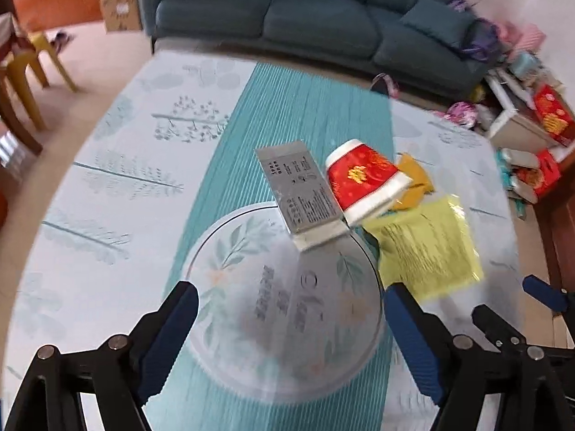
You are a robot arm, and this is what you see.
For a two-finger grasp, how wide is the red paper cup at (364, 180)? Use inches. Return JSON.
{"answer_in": 3.5}

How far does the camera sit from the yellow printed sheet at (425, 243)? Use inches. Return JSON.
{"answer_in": 11.8}

